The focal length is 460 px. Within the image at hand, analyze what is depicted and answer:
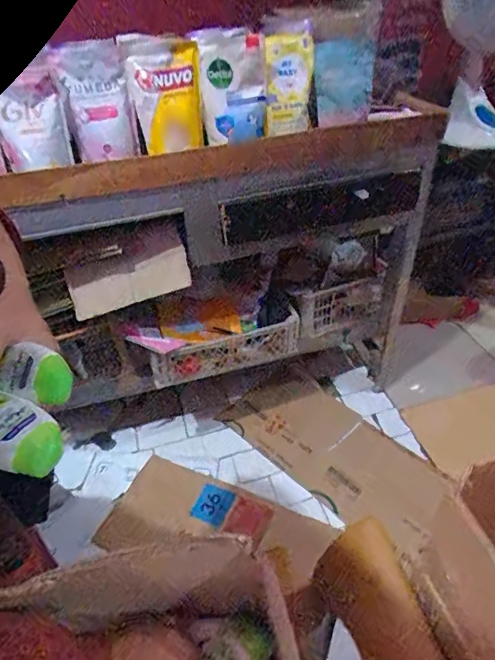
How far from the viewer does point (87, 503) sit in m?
1.20

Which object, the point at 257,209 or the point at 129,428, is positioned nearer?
the point at 257,209

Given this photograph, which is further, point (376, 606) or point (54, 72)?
point (54, 72)

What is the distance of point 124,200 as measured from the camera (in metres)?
0.90

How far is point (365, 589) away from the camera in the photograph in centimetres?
47.2

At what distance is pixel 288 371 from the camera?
4.887ft

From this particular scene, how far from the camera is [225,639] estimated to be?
0.51 metres

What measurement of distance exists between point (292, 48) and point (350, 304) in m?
0.67

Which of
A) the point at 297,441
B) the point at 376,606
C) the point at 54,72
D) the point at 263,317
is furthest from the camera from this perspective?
the point at 297,441

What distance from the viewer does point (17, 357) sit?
0.38 meters

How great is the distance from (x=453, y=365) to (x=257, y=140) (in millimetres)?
1132

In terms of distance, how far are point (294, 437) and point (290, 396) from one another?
0.14 m

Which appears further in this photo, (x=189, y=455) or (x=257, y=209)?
(x=189, y=455)

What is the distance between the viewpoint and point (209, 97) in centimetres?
85.4

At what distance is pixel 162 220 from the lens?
937 mm

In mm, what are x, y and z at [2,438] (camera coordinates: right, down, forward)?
(-170, 75, 320)

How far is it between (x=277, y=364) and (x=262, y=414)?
178 mm

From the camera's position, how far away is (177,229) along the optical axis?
3.105 feet

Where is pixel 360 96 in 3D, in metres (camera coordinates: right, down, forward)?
(0.218, -0.450, 0.890)

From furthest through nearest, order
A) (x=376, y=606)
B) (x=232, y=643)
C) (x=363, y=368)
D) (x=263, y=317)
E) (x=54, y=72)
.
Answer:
(x=363, y=368) > (x=263, y=317) > (x=54, y=72) > (x=232, y=643) > (x=376, y=606)

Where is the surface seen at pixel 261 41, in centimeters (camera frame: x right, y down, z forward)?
(2.6, -51.9, 83.1)

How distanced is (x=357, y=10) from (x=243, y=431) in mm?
1125

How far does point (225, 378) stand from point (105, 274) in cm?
58.1
